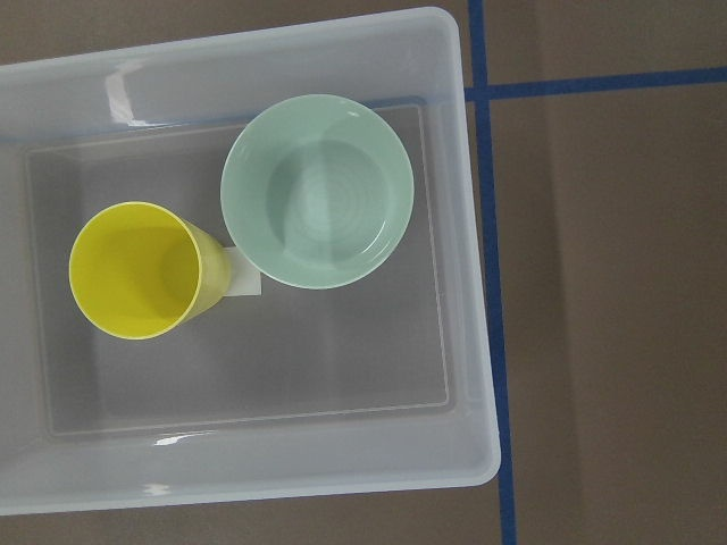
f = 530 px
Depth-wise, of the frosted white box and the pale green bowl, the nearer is the frosted white box.
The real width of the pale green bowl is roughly 12.0 centimetres.
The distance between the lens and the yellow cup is 34.9 centimetres.
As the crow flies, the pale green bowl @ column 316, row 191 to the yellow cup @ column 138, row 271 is 13.0 centimetres.
